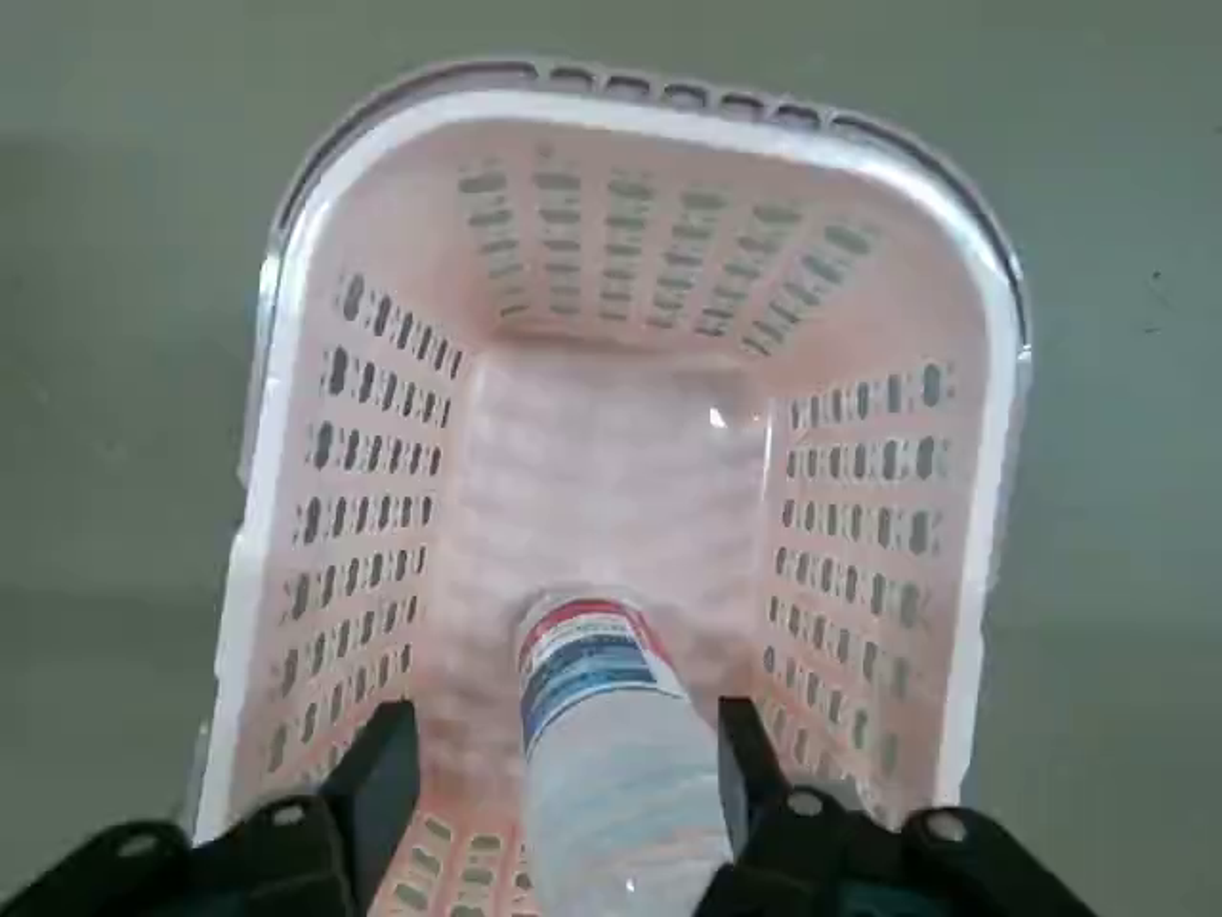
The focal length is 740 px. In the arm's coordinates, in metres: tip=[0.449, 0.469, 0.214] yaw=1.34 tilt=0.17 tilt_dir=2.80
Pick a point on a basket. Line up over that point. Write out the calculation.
Basket: pixel (673, 339)
Going straight down, the gripper lands at: (586, 624)
Gap right in the picture ≈ 0.039 m
Gap up in the picture ≈ 0.121 m
Picture right, in the arm's axes = (cos(yaw), sin(yaw)) = (cos(1.34), sin(1.34)) = (0.229, 0.973)
Picture up, in the arm's axes = (-sin(yaw), cos(yaw)) = (-0.973, 0.229)
Move = gap right × picture right + gap up × picture up = 0.039 × (0.229, 0.973) + 0.121 × (-0.973, 0.229) = (-0.109, 0.066) m
New position = tip + move = (0.449, 0.469) + (-0.109, 0.066) = (0.340, 0.535) m
Distance to move = √((-0.109)² + 0.066²) = 0.127 m
Lined up before the move (within 0.02 m)? 0.127 ≥ 0.02, so no
